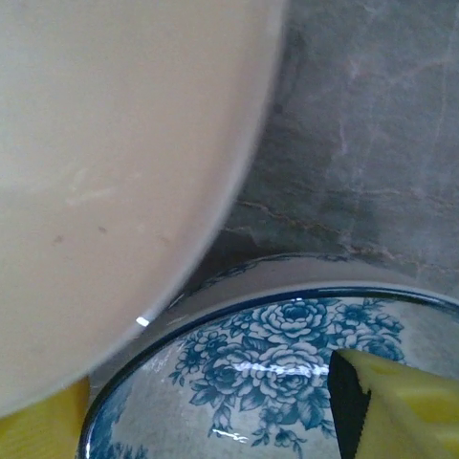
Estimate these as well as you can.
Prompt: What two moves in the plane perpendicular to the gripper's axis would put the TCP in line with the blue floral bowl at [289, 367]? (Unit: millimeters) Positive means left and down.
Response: [-28, 33]

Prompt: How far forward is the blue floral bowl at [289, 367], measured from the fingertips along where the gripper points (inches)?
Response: 1.3

